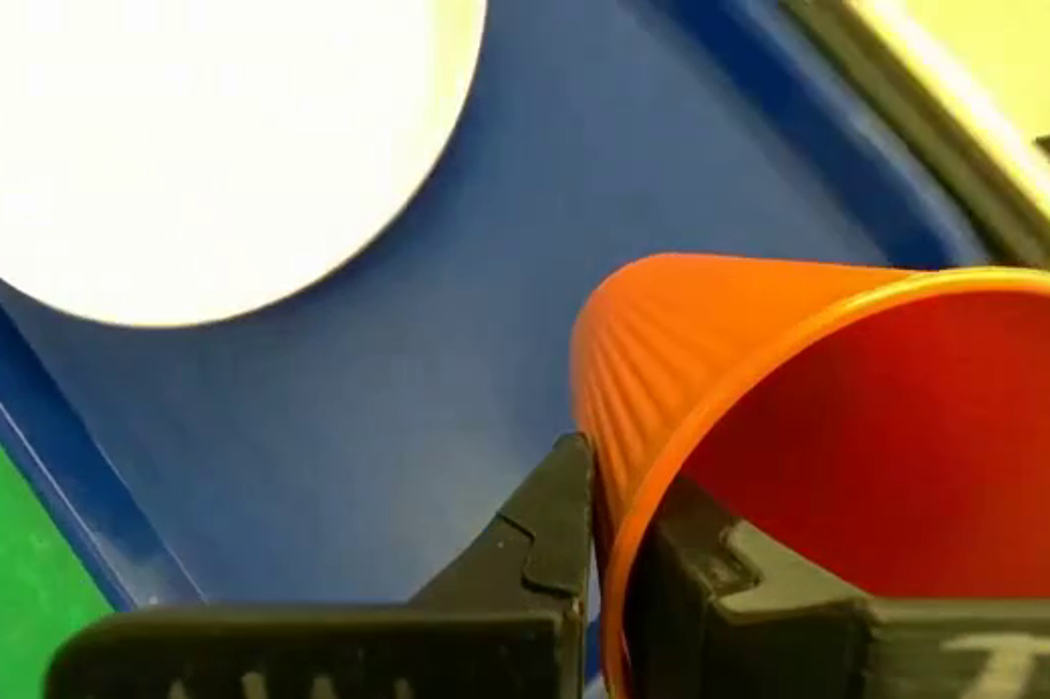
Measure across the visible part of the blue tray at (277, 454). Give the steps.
Physical size ≈ 37.3 cm
Opposite edges: (11, 451), (896, 142)
Apparent size = √((896 − 11)² + (451 − 142)²) = 937 px
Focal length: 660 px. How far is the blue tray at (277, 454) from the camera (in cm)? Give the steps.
Depth = focal length × physical size ÷ apparent size = 660 × 37.3 ÷ 937 = 26.3 cm
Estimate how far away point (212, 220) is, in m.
0.277
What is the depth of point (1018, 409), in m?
0.104
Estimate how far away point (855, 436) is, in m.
0.133
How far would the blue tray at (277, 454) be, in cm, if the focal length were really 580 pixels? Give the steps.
Depth = focal length × physical size ÷ apparent size = 580 × 37.3 ÷ 937 = 23.1 cm
